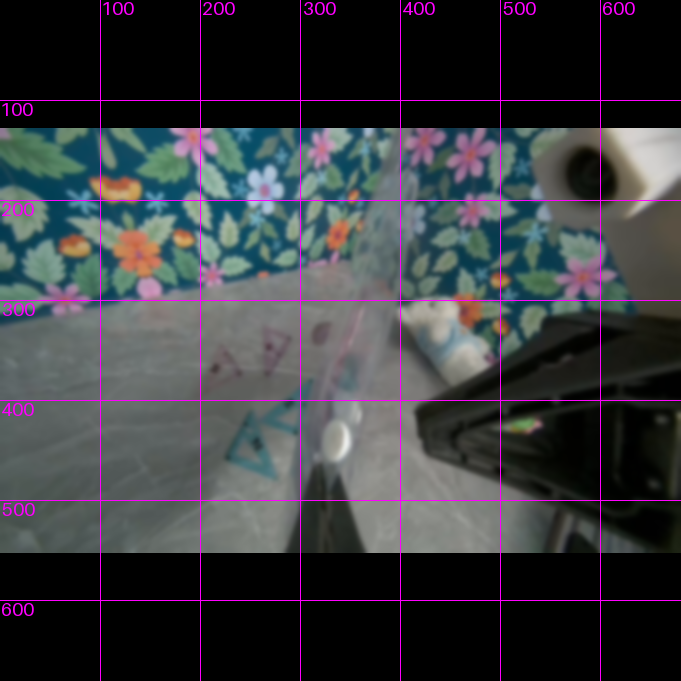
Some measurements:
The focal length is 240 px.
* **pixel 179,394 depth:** 0.366 m
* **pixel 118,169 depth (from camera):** 0.358 m
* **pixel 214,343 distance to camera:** 0.441 m
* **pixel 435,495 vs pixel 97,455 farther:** pixel 435,495
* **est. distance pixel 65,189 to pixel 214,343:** 0.285 m
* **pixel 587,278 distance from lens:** 0.441 m
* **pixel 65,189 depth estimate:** 0.339 m
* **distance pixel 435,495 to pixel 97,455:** 0.464 m
